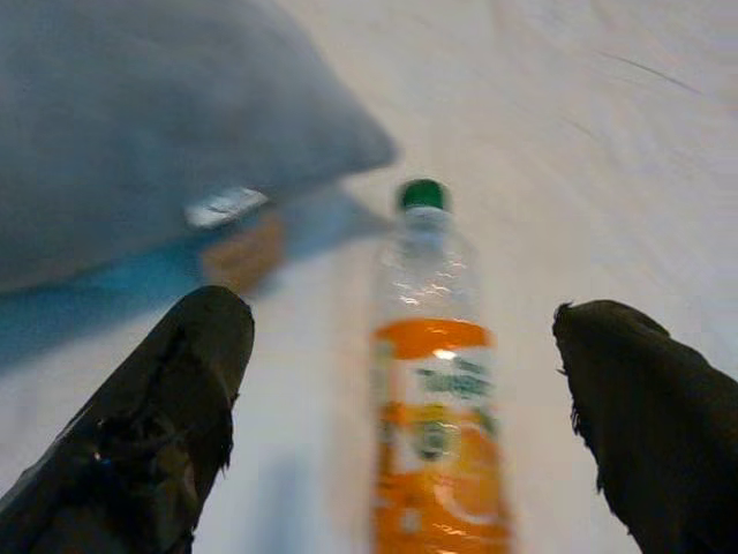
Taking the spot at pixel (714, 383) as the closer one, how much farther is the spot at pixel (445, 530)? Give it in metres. By about 0.104 m.
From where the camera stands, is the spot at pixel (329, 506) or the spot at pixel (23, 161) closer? Going with the spot at pixel (23, 161).
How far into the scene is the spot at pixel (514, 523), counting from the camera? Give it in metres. Maybe 0.213 m.
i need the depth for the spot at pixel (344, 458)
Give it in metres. Its depth is about 0.222 m.
